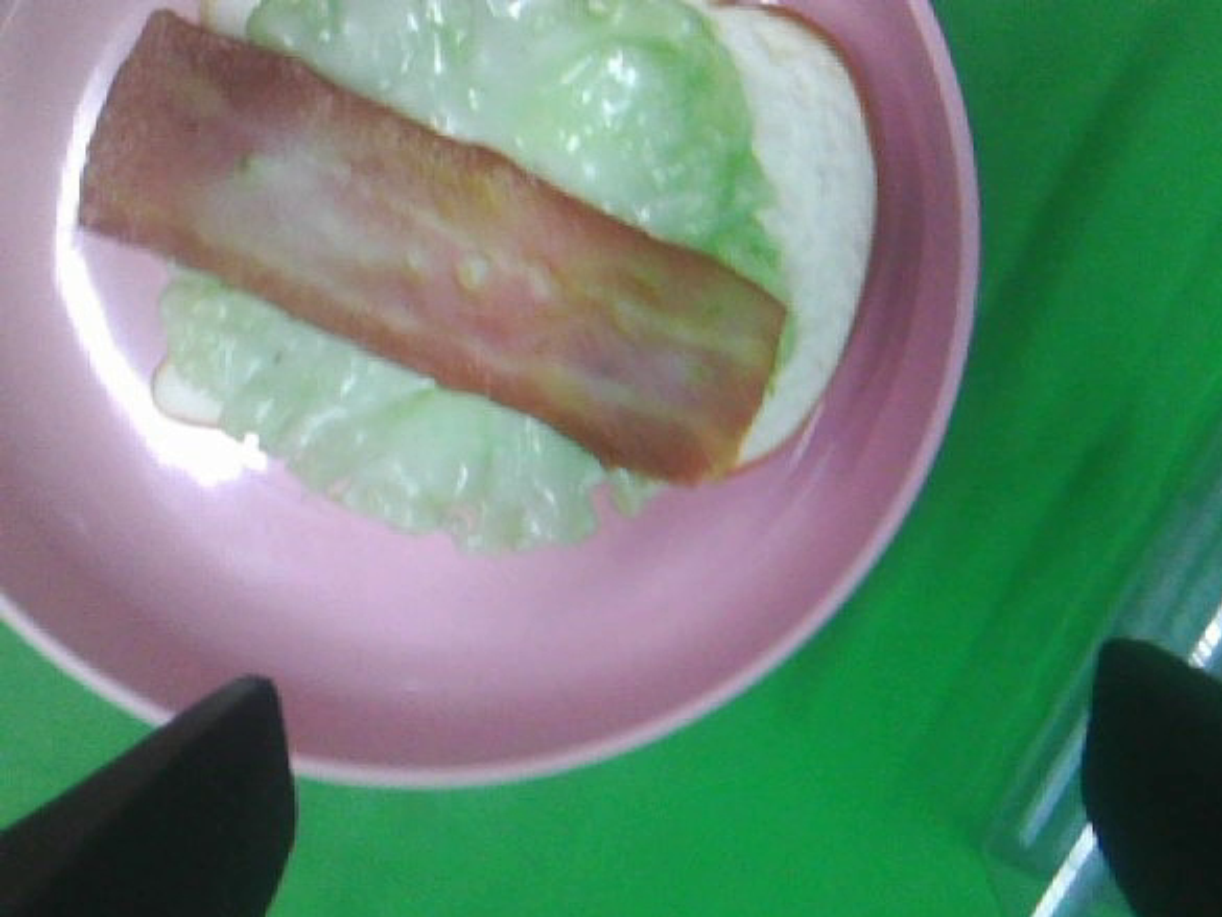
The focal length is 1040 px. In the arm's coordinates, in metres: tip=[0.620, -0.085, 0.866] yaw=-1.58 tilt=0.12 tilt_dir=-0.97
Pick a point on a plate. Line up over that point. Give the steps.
Plate: pixel (170, 565)
Where the gripper would land: (613, 489)
Offset right in the image ≈ -0.090 m
Offset up in the image ≈ -0.021 m
Image right, in the arm's axes = (cos(yaw), sin(yaw)) = (cos(-1.58), sin(-1.58)) = (-0.009, -1.000)
Image up, in the arm's axes = (-sin(yaw), cos(yaw)) = (1.000, -0.009)
Move = offset right · image right + offset up · image up = -0.090 · (-0.009, -1.000) + (-0.021) · (1.000, -0.009) = (-0.020, 0.090) m
Goal = tip + move = (0.620, -0.085) + (-0.020, 0.090) = (0.600, 0.005) m
Distance to move = √((-0.020)² + 0.090²) = 0.092 m
Lined up to begin with (within 0.02 m)? 0.092 ≥ 0.02, so no
